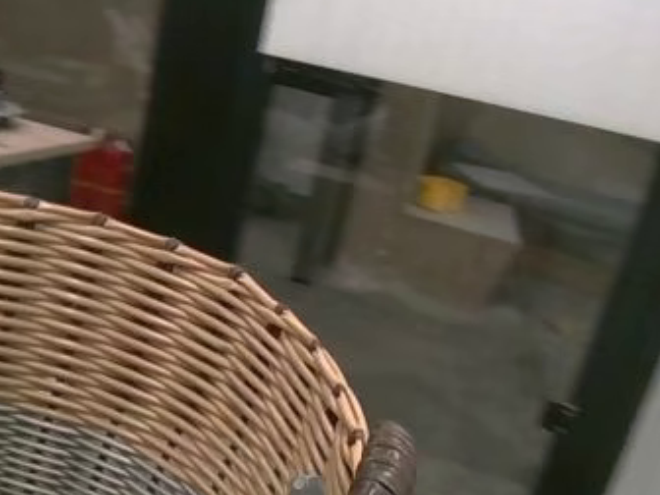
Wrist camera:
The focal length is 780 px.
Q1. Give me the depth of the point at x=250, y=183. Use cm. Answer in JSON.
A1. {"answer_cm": 200.7}

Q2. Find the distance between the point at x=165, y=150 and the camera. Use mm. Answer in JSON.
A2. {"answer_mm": 2049}

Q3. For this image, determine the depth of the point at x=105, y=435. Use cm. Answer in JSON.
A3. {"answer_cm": 43.3}

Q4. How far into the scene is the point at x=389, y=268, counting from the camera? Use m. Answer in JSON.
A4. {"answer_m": 1.920}

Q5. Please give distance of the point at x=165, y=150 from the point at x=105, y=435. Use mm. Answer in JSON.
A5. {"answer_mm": 1683}

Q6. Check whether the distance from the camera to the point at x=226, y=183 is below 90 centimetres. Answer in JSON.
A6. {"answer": false}

